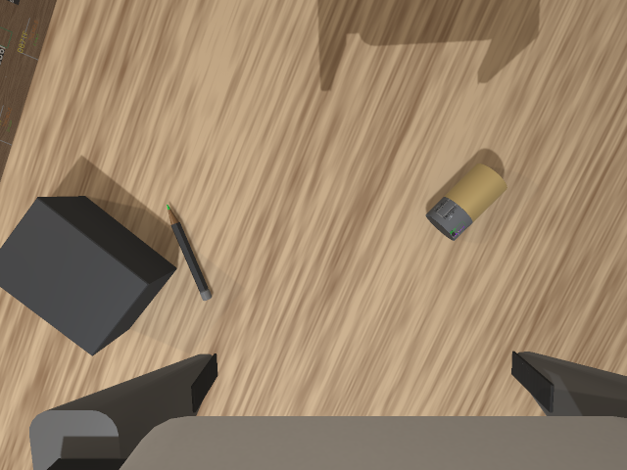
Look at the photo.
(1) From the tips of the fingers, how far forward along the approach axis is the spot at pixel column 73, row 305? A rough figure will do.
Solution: 16 cm.
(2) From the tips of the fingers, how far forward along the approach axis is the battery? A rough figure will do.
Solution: 19 cm.
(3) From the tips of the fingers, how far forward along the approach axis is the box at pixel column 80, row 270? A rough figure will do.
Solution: 16 cm.
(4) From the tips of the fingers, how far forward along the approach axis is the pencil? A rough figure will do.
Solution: 21 cm.
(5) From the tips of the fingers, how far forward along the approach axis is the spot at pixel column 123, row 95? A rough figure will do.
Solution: 22 cm.
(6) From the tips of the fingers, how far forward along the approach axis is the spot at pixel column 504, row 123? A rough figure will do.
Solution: 22 cm.
